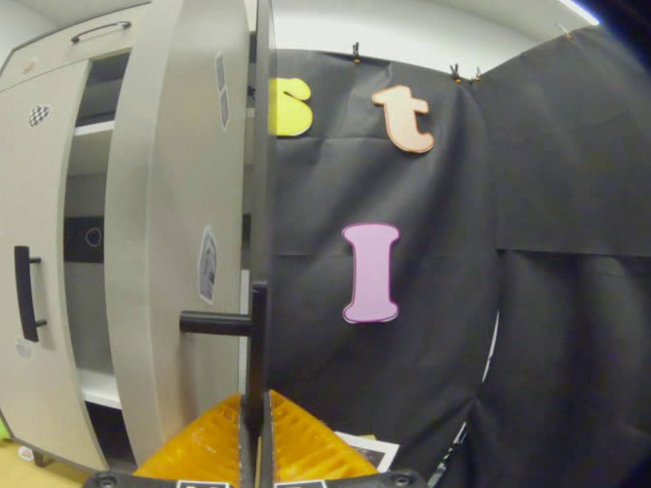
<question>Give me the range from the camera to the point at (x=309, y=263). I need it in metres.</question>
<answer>0.825 metres</answer>
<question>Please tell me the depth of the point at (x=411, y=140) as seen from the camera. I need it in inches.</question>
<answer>35.6 inches</answer>
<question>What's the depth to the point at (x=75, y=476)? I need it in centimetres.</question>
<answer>34.9 centimetres</answer>
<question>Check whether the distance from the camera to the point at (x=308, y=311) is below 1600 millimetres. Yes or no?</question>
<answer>yes</answer>
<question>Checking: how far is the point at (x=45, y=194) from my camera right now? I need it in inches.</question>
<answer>10.8 inches</answer>
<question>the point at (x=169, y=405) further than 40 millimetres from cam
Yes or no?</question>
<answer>yes</answer>
